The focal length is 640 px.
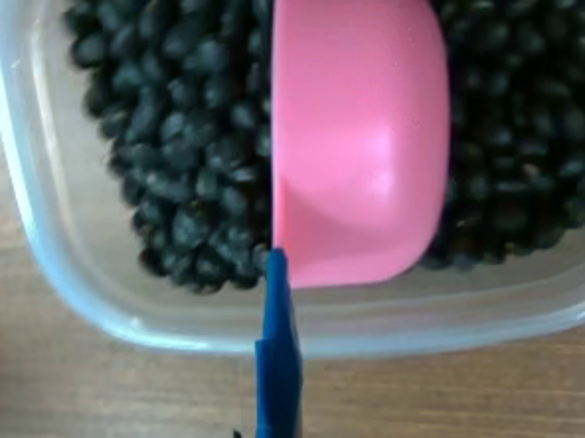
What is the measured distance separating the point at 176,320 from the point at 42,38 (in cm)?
8.0

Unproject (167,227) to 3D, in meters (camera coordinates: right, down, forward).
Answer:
(-0.035, 0.003, 0.177)

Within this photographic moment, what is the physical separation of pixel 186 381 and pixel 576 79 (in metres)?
0.173

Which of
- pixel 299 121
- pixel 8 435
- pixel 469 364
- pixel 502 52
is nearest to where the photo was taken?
pixel 299 121

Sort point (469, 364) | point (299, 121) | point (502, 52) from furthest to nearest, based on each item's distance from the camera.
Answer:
point (469, 364) > point (502, 52) > point (299, 121)

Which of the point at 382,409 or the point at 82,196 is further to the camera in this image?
the point at 382,409

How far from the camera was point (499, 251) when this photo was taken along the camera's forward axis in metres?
0.160

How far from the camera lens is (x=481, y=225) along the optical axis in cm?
16.3

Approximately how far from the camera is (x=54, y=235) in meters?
0.166

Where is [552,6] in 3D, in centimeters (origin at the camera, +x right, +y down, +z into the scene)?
(6.2, -5.1, 15.5)

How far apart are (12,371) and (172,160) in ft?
0.510

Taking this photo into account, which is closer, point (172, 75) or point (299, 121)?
point (299, 121)

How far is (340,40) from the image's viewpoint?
12.1 centimetres

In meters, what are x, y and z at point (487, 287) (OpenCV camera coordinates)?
(0.046, 0.016, 0.153)

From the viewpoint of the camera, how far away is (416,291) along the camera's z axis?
0.159 m

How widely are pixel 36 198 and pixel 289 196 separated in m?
0.079

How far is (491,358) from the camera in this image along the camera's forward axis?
215 mm

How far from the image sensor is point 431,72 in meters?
0.124

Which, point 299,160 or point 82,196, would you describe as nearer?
point 299,160

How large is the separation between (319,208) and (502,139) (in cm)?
6.2

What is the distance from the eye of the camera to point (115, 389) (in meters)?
0.257

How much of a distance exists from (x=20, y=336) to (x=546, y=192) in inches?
8.39

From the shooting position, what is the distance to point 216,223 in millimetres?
171
